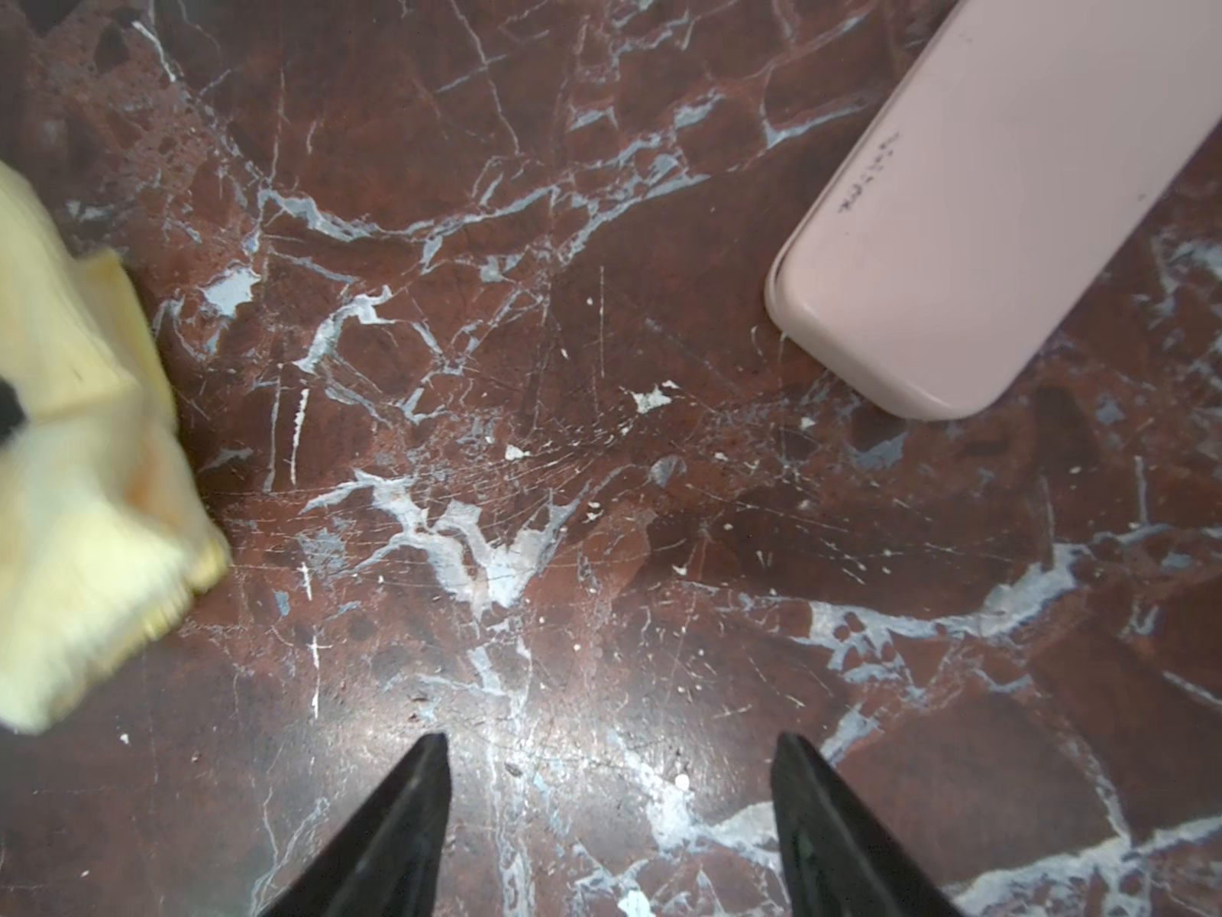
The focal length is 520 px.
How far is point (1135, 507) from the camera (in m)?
0.163
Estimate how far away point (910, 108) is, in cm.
13.8
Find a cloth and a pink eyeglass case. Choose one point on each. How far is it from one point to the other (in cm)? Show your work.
Cloth: pixel (34, 491), depth ≈ 14.9 cm
Pink eyeglass case: pixel (1003, 199), depth ≈ 13.6 cm
Gap in the image plane ≈ 28.1 cm
Depth gap = 14.9 - 13.6 = 1.3 cm
Total distance = √(gap in the image plane² + depth gap²) = √(28.1² + 1.3²) = 28.1 cm
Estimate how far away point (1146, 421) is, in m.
0.163
